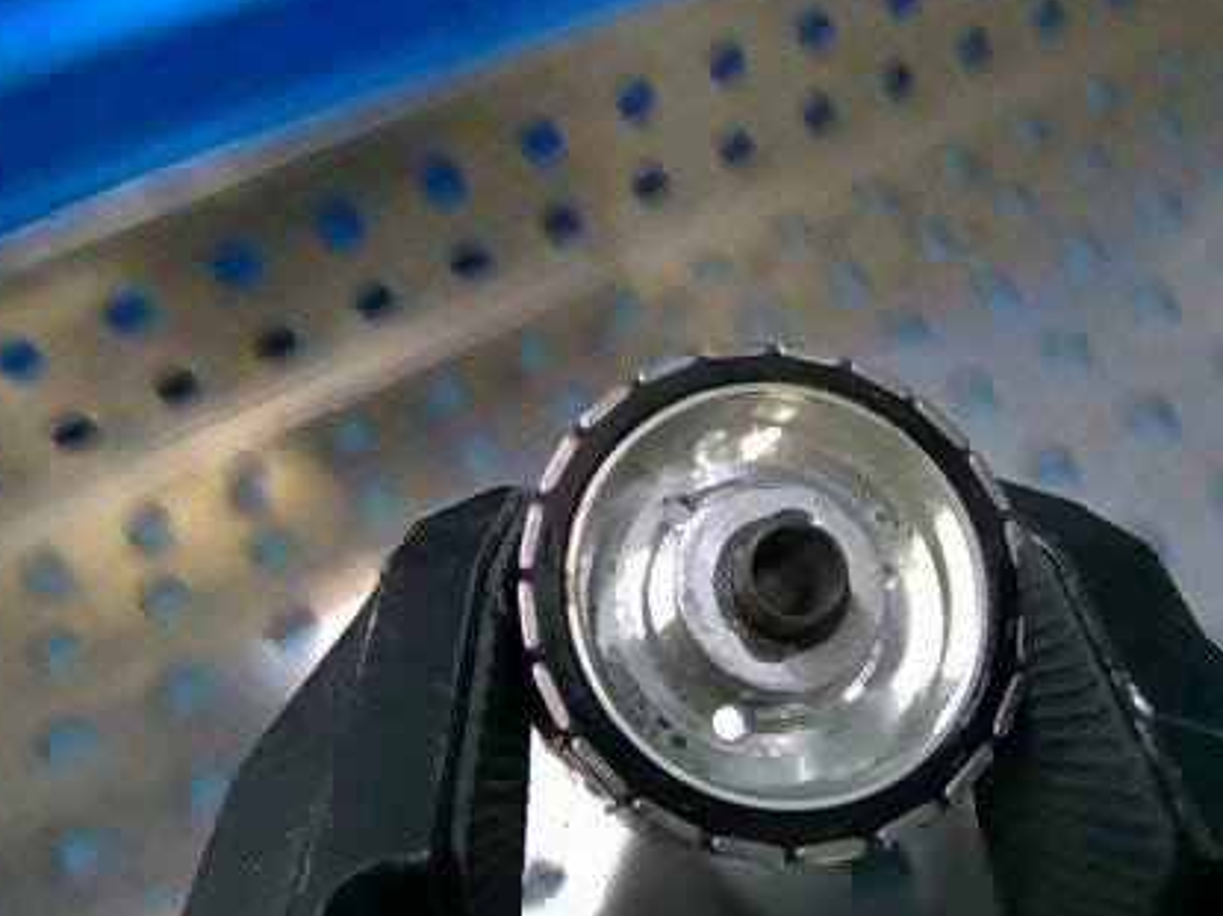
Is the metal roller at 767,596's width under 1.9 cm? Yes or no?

no

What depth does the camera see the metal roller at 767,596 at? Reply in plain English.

The metal roller at 767,596 sits about 8.2 cm away.

